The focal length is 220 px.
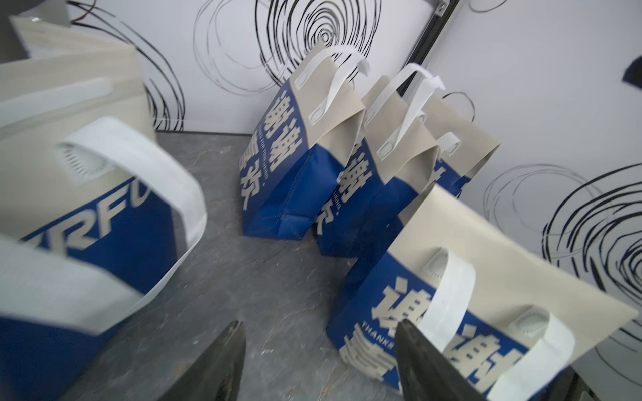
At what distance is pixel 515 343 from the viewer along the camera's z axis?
0.717 ft

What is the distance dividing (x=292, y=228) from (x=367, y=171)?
0.161m

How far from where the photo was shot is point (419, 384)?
75 mm

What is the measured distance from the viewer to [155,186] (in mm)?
149

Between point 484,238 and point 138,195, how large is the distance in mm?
301

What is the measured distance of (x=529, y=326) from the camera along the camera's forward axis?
20.6 cm

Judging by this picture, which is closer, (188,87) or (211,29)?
(211,29)

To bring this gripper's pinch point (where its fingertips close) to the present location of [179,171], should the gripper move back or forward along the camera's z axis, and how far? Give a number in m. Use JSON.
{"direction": "forward", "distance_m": 0.064}

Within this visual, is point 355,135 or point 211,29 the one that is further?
point 211,29

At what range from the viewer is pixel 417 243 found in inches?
8.63

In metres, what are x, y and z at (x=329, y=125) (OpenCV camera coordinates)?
(0.013, -0.088, 0.274)

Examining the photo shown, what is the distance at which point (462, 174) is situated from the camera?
1.335 ft

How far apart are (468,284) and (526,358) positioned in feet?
0.209

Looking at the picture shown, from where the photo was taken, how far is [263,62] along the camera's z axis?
0.526 m

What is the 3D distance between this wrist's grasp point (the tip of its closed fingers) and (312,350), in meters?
0.274

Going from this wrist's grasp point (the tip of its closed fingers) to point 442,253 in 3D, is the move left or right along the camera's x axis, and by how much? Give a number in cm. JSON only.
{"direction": "right", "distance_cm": 11.3}

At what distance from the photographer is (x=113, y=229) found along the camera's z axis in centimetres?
17.8

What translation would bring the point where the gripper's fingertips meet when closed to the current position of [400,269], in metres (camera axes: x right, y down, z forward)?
(0.084, 0.014, 0.136)

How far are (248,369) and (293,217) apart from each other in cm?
20.7

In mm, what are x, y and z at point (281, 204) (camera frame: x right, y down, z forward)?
(-60, 3, 362)

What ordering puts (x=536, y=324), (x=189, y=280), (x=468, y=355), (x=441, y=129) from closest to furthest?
(x=536, y=324), (x=468, y=355), (x=189, y=280), (x=441, y=129)

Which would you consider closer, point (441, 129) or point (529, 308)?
point (529, 308)

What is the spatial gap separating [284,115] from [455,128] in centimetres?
31.7

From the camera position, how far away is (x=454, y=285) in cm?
18.6

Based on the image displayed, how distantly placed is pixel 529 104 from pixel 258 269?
656 millimetres

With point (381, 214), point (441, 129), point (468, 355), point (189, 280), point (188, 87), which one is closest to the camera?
point (468, 355)

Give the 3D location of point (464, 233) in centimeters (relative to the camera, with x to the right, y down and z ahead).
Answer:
(13.1, 2.6, 20.2)
